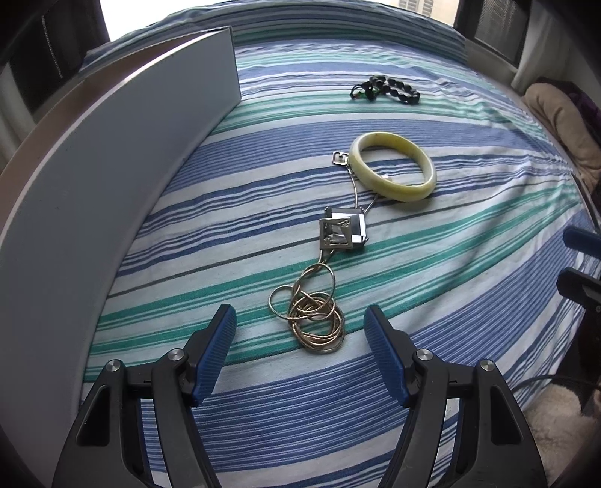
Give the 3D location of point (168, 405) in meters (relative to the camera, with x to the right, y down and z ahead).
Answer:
(-0.039, 0.047, 0.049)

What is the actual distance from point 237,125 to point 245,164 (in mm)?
66

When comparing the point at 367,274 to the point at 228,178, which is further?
the point at 228,178

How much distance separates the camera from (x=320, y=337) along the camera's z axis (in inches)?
4.72

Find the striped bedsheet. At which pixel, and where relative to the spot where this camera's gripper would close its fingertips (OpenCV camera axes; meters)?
[450, 262], offset (0.108, -0.024, 0.009)

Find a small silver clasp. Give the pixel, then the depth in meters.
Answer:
(340,158), 0.183 meters

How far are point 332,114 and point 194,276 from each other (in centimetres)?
20.6

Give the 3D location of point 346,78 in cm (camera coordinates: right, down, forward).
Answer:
(7.0, -24.8, 26.8)

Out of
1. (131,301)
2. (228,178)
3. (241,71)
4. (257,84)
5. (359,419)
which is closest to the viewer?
(359,419)

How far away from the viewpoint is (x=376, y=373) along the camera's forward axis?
11.2cm

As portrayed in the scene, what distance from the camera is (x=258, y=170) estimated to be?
0.176 meters

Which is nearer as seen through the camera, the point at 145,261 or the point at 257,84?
the point at 145,261

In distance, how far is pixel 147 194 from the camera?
0.151 metres

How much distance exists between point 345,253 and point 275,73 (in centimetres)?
30.0

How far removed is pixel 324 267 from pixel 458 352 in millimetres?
108

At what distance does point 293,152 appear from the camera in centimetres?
18.5

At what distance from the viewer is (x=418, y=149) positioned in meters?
0.180

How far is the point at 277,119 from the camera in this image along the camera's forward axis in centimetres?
21.1

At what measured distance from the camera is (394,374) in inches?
2.83
